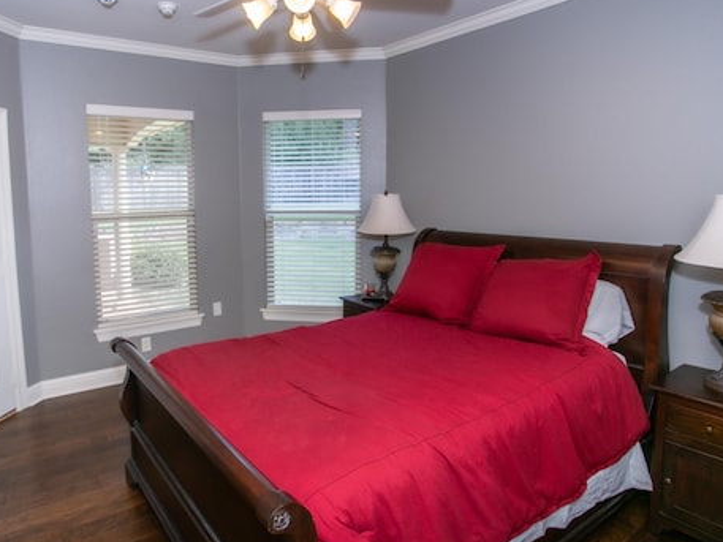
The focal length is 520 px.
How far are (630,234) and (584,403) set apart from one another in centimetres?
117

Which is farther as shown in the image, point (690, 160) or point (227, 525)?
point (690, 160)

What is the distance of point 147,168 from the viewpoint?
4.02 metres

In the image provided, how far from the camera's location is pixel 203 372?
2.32 m

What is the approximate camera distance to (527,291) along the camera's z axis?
2.87 meters

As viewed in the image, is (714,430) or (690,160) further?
(690,160)

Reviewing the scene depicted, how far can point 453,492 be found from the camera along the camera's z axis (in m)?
1.69

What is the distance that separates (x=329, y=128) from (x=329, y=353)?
241 centimetres

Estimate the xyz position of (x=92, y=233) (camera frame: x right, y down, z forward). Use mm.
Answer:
(-2052, -290, 3800)

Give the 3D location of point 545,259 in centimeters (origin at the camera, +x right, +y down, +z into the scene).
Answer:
(101, -6, 305)

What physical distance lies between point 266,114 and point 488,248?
2.26 m

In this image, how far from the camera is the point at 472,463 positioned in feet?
5.82

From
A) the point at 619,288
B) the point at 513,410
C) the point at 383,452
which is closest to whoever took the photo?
the point at 383,452

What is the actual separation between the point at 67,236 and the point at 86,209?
24 centimetres

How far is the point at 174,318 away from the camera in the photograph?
13.9ft

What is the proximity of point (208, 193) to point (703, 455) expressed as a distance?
3.67 m

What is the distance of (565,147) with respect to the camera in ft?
10.7

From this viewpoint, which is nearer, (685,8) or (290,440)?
(290,440)

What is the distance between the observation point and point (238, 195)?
178 inches

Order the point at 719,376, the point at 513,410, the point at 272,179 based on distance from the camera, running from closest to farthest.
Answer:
the point at 513,410 < the point at 719,376 < the point at 272,179

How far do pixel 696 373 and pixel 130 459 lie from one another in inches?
112

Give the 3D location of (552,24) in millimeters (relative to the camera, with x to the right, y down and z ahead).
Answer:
(1127, -1471, 3258)

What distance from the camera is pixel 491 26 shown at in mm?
3571
